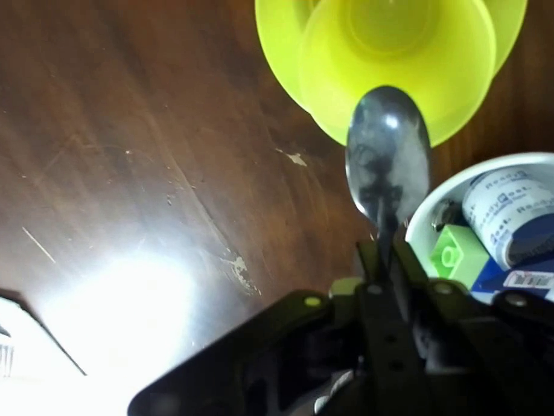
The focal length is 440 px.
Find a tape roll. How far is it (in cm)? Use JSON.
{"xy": [525, 221], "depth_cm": 24.3}
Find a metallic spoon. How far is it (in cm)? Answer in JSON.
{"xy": [388, 142], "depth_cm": 15.3}
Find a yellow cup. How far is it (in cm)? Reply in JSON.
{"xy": [407, 44], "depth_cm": 25.7}
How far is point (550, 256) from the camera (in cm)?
26.3
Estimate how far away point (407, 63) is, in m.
0.255
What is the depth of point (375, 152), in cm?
15.5
